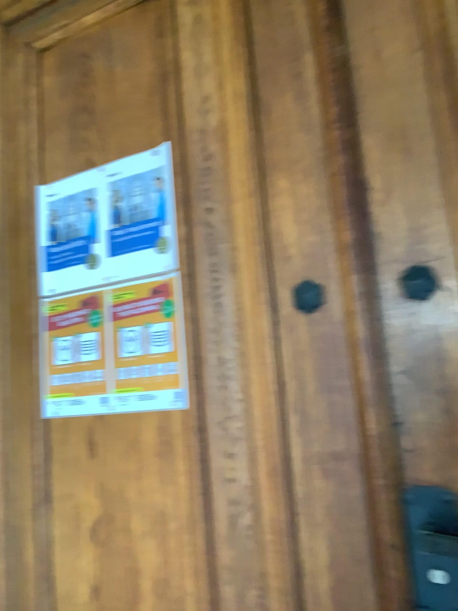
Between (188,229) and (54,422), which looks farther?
(54,422)

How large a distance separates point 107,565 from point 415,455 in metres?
0.73

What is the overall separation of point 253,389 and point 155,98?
2.39ft

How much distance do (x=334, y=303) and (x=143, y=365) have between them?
17.9 inches

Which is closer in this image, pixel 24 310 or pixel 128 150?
pixel 128 150

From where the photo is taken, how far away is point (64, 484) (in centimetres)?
122

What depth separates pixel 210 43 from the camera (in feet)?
3.82

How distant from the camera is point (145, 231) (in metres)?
1.18

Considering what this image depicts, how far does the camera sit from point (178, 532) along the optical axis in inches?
41.6

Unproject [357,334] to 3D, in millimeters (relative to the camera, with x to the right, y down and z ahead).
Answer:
(235, 64, 917)

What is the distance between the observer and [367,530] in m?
0.88

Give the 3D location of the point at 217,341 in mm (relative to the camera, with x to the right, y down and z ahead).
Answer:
(-23, 89, 1065)

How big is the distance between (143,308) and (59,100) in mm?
652

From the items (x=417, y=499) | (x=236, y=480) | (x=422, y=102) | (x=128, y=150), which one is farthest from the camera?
(x=128, y=150)

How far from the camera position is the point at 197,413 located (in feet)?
3.43

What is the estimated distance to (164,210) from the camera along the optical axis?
45.7 inches

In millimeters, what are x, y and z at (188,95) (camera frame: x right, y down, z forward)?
(-90, -464, 1157)

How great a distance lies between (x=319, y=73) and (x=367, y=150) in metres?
0.19

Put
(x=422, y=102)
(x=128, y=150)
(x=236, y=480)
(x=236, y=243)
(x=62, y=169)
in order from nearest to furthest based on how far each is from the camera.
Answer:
(x=422, y=102) → (x=236, y=480) → (x=236, y=243) → (x=128, y=150) → (x=62, y=169)

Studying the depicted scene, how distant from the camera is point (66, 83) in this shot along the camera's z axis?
1369 millimetres

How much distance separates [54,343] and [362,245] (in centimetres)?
80

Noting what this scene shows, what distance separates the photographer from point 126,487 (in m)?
1.13

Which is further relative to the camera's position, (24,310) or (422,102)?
(24,310)
